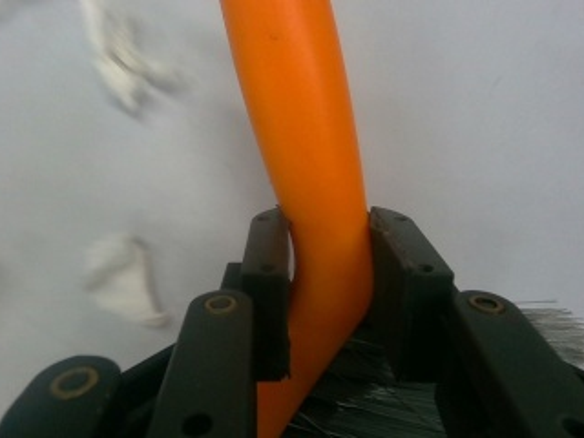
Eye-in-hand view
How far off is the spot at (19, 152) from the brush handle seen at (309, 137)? Best guess: 13.5 cm.
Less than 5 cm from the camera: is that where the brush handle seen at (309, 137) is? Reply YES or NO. NO
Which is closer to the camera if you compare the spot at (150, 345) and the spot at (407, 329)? It looks like the spot at (407, 329) is nearer.
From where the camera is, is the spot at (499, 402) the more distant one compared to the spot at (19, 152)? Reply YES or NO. NO
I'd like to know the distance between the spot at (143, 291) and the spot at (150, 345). Best guess: 2.1 cm.
